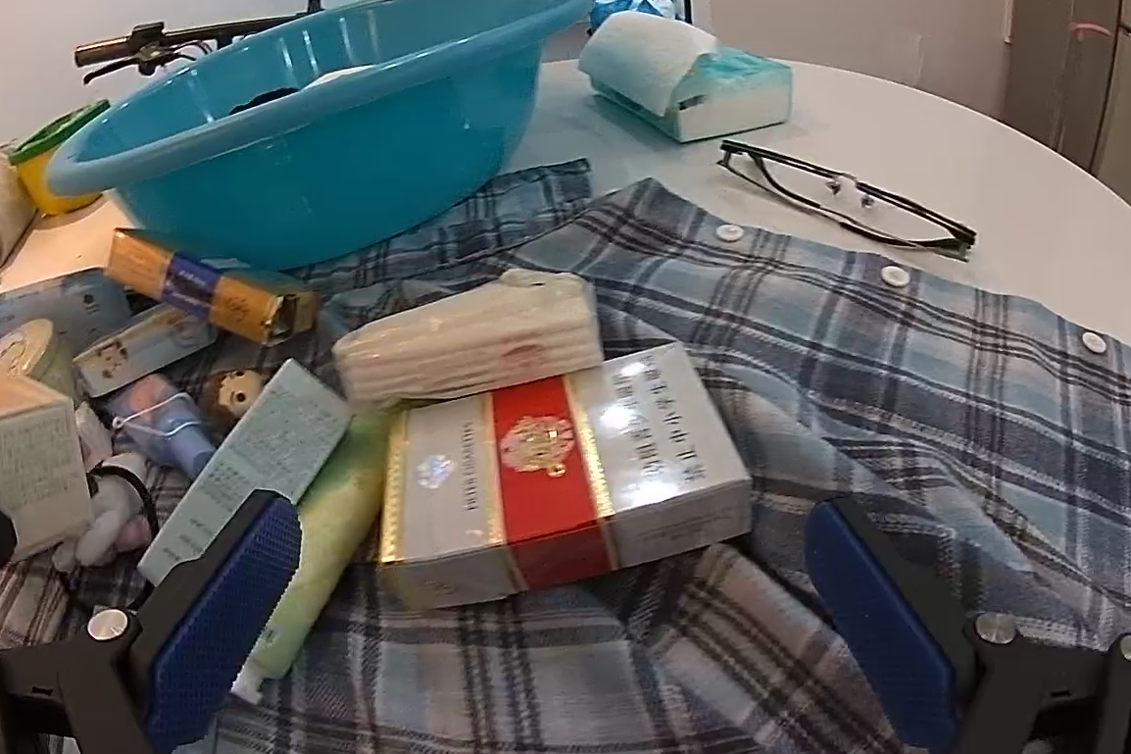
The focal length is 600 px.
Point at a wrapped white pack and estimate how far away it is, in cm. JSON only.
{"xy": [467, 335], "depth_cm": 16.7}
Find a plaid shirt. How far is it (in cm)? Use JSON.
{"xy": [892, 375], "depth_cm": 18.5}
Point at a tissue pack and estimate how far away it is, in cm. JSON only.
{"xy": [687, 80], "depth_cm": 32.0}
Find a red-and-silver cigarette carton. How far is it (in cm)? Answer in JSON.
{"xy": [560, 463], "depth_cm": 14.3}
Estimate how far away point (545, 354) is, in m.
0.165
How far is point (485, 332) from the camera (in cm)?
16.6
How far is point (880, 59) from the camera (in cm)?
135.9
